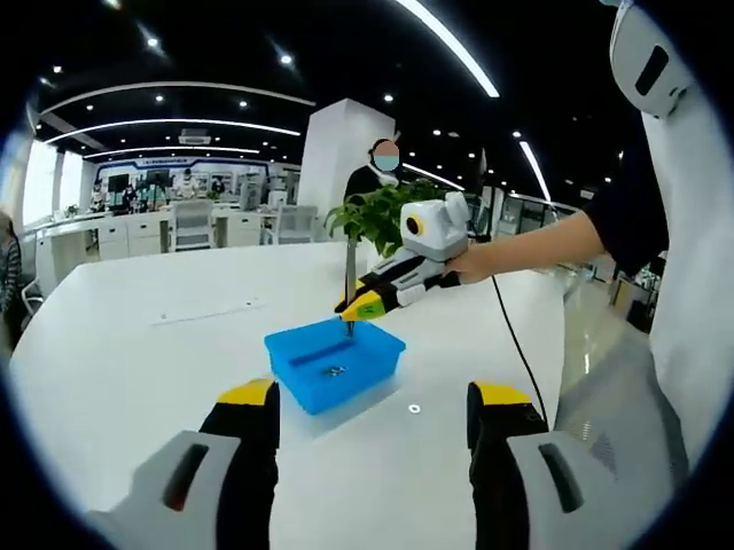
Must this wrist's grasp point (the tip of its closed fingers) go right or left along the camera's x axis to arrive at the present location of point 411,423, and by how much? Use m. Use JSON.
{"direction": "right", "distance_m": 0.044}

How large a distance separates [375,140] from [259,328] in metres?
3.71

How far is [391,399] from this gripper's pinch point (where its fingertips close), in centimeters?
20.6

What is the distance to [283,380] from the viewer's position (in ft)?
0.91

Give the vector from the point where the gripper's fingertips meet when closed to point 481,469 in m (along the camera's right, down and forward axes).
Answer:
(0.035, 0.010, -0.057)

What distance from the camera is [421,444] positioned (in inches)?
8.65

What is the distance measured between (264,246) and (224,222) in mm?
1783

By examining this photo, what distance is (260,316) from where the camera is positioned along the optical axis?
17.44 inches

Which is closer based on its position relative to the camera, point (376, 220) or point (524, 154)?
point (376, 220)

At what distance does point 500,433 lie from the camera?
0.199ft

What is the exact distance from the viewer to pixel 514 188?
4.89 meters

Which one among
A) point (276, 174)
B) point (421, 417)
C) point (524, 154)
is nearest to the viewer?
point (421, 417)

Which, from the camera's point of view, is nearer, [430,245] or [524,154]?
[430,245]

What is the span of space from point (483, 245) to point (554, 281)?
143.7 cm

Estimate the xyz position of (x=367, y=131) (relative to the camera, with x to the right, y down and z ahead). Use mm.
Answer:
(-68, -2198, 3225)

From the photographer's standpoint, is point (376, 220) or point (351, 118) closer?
point (376, 220)

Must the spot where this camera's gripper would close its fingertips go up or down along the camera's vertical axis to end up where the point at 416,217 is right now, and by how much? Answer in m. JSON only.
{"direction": "up", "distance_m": 0.126}

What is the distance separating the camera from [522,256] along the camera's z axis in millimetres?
277

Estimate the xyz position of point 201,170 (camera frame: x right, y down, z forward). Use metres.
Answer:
(-4.197, -2.593, 4.448)

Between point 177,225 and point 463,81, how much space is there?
143.85 inches

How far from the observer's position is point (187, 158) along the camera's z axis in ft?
13.64

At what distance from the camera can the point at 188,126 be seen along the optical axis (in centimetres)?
347.9

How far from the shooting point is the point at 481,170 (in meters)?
1.74

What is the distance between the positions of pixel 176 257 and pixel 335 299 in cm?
67.5

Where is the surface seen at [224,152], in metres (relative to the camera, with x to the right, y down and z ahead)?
(-3.682, -3.056, 4.647)

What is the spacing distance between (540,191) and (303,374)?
6.25 m

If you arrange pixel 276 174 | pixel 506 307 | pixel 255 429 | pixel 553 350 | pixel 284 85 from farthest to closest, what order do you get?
pixel 276 174, pixel 284 85, pixel 506 307, pixel 553 350, pixel 255 429
